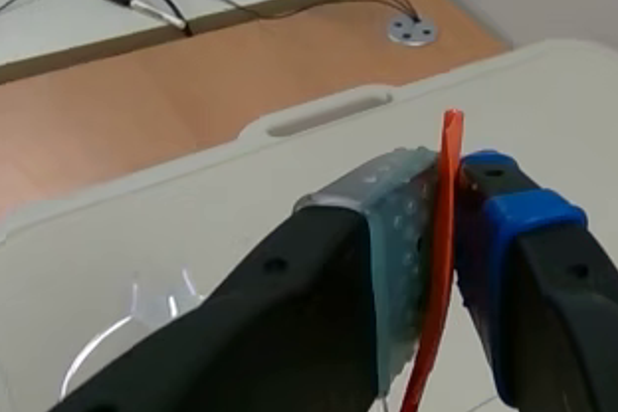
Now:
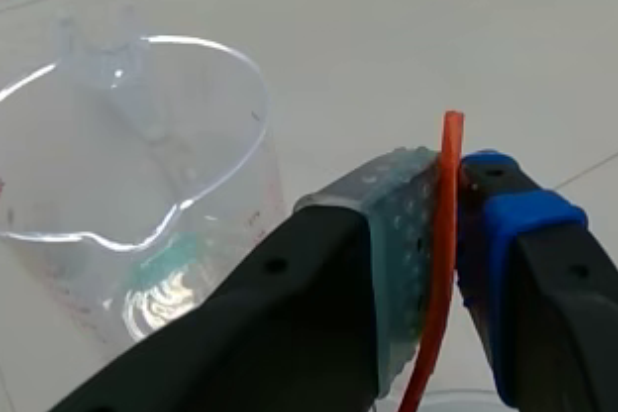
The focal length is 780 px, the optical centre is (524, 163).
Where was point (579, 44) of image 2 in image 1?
hidden
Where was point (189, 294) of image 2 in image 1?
out of view
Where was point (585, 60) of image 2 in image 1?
hidden
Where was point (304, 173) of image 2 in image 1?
hidden
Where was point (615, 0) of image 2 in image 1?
hidden
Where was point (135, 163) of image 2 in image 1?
hidden
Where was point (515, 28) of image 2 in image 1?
hidden
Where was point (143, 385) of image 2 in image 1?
on the gripper
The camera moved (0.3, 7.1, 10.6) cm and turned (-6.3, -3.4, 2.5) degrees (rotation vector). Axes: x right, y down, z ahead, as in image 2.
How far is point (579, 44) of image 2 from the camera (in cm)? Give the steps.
Same point in image 1: hidden, so can't triangulate
Depth ~ 42.0 cm
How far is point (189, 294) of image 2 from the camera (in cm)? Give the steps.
Same point in image 1: out of view, so can't triangulate
Depth ~ 25.8 cm
